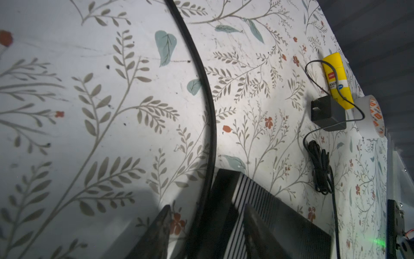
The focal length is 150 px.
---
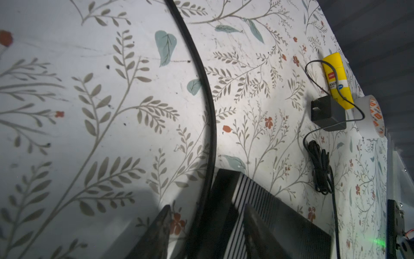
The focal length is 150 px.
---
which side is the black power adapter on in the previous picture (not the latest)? right
